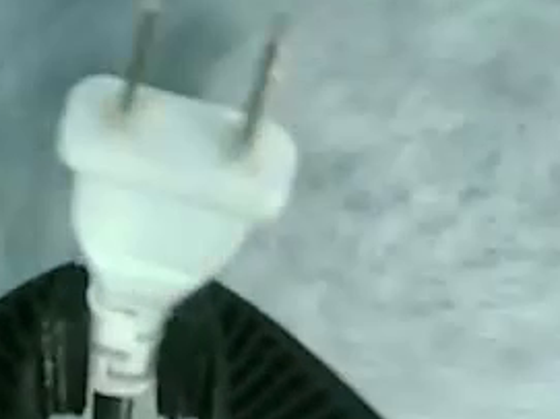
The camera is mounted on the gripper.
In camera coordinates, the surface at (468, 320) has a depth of 156 mm.
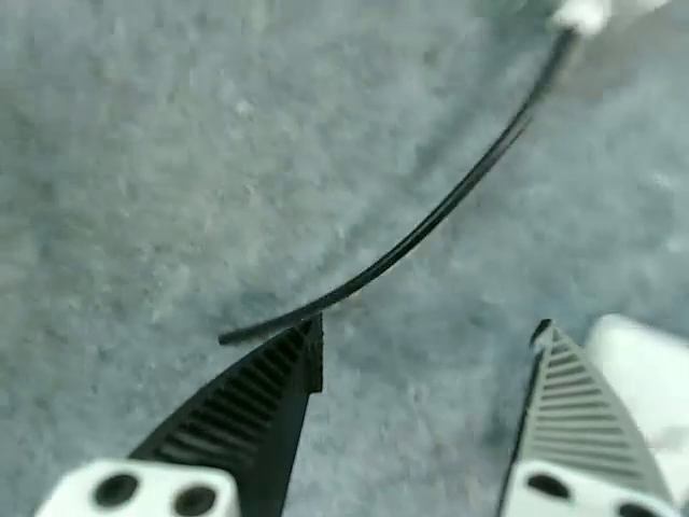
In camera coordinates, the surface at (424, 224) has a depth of 125 mm.
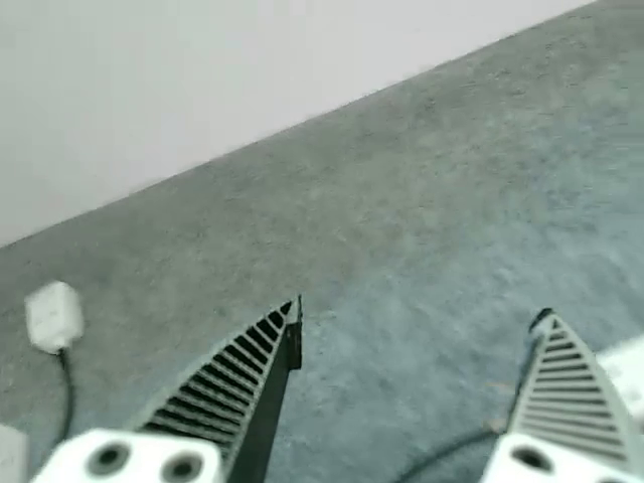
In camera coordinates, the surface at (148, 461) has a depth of 72 mm.
